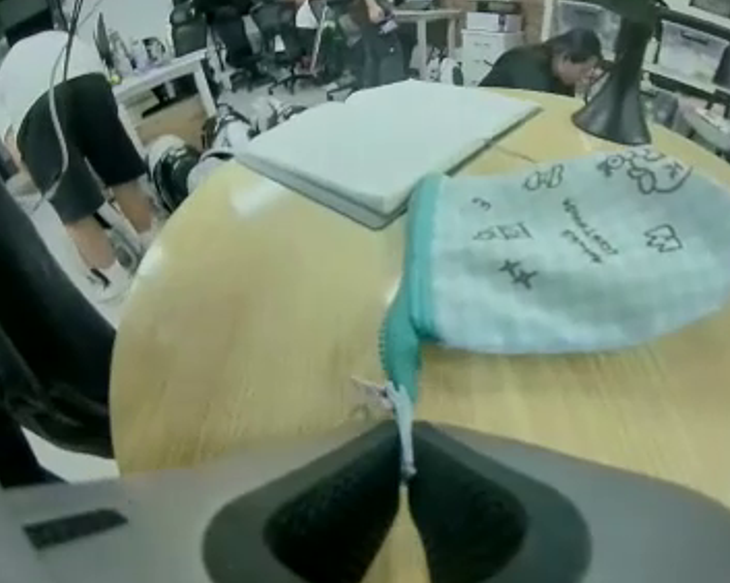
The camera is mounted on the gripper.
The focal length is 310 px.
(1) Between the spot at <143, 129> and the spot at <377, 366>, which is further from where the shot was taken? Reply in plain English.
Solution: Probably the spot at <143, 129>.
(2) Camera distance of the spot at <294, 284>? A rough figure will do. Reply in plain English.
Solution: Roughly 198mm.
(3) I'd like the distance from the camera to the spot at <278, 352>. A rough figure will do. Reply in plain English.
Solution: Estimated at 168mm.
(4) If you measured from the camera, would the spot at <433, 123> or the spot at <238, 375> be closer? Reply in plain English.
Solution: That would be the spot at <238, 375>.
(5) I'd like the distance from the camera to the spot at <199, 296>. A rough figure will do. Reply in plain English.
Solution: It's 203mm away.
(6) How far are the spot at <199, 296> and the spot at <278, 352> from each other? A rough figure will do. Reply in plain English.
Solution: My estimate is 79mm.
